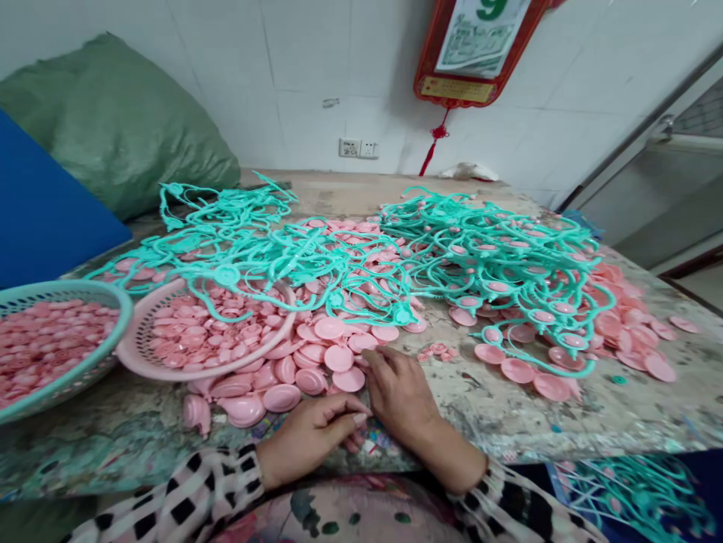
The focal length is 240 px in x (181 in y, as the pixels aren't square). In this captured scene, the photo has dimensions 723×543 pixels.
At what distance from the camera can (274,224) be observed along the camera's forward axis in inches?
26.25

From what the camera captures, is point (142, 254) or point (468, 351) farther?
point (142, 254)

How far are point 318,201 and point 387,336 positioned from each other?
26.00 inches

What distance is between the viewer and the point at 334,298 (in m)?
0.418

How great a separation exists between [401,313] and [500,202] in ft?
2.776

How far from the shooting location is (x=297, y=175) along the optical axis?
1.036 m

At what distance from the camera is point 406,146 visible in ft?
3.290

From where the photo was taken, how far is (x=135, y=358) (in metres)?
0.279

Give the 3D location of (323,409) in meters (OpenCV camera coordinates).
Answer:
(-0.043, 0.203, 0.263)

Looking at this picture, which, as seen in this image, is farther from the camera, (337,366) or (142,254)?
(142,254)

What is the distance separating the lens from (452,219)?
21.27 inches

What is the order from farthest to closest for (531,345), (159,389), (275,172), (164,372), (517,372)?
1. (275,172)
2. (531,345)
3. (517,372)
4. (159,389)
5. (164,372)

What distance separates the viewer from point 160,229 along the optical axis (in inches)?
23.70

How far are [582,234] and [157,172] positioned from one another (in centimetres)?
93.3

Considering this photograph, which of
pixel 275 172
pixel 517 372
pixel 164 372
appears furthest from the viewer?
pixel 275 172

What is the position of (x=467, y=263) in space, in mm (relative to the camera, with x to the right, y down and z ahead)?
(200, -20, 453)

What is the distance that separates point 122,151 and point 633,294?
117.6cm

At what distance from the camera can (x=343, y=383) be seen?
1.055ft

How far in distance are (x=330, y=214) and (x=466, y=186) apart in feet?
2.314

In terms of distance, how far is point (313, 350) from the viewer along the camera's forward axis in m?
0.351

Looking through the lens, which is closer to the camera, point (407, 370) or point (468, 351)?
point (407, 370)

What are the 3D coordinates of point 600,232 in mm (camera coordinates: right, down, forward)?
(1243, -273, 1267)

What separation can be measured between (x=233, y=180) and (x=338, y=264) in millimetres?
610
